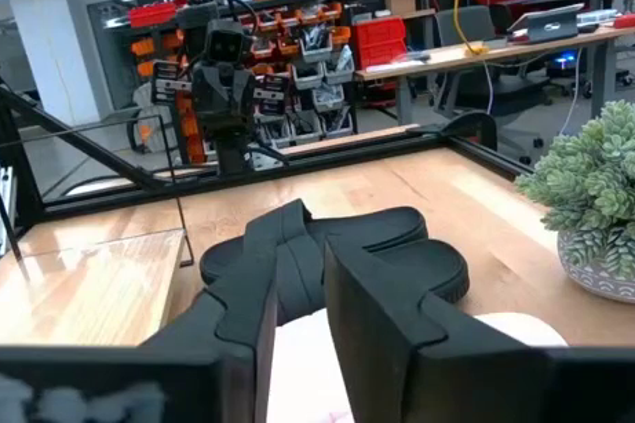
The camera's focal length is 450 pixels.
[request] What's the left-right separation from the fingertips to the plant in centimeters?
[reply] right: 22.9
[request] How far ahead of the fingertips is the plant, measured along the gripper's pointing direction in centimeters?
[reply] 18.1
